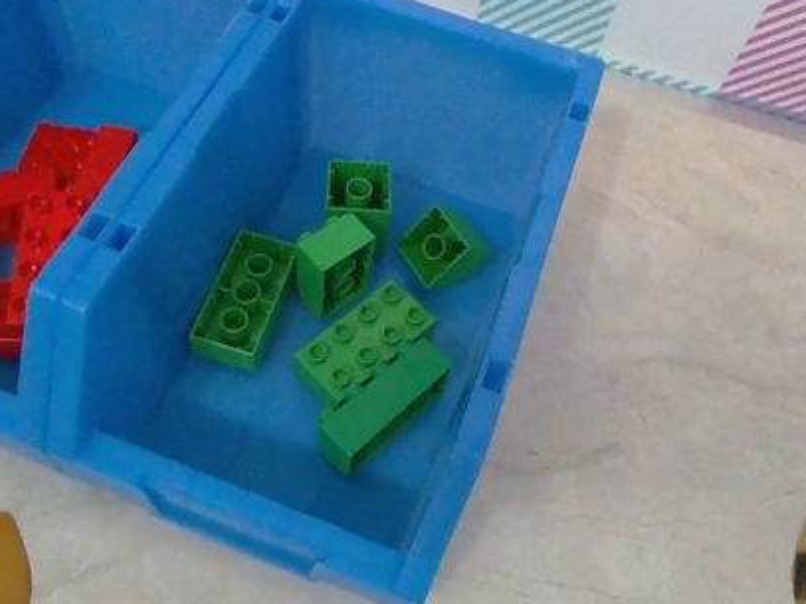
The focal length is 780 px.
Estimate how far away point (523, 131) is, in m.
0.39
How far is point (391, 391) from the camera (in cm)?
34.1
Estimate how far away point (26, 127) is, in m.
0.43
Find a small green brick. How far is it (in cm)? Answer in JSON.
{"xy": [242, 305], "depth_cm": 36.8}
